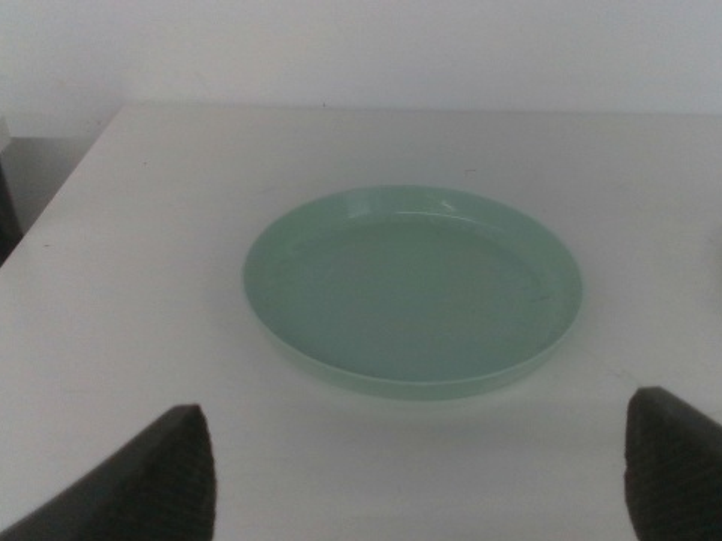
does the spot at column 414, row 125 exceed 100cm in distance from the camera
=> no
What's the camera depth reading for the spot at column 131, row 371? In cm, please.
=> 33.0cm
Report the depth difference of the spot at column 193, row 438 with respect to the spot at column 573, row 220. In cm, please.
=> -33.9cm
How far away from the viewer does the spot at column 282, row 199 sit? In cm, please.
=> 47.6cm
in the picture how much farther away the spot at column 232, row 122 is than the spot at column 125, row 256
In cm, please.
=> 17.4cm
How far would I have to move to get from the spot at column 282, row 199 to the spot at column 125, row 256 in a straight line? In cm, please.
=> 11.1cm
